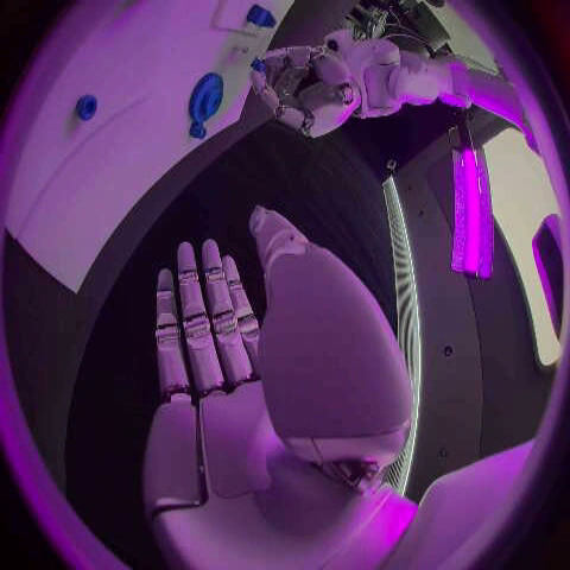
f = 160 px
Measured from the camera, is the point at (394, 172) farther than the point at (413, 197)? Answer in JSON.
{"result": true}
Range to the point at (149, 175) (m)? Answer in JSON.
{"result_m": 0.14}
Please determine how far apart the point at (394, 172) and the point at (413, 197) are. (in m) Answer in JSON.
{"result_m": 0.73}
